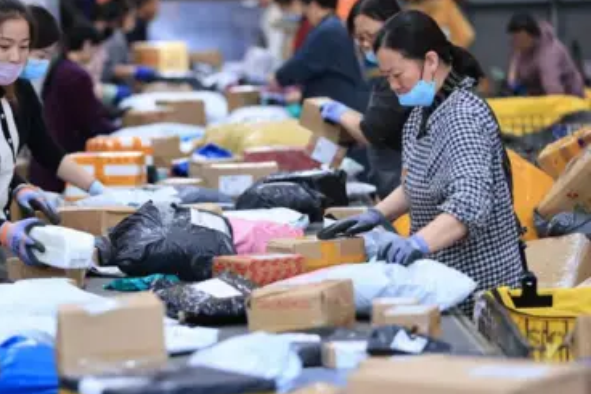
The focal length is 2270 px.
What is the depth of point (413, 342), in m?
5.338
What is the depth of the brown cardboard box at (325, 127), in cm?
970.8
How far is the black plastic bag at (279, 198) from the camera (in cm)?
862.0
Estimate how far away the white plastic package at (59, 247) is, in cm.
662.6
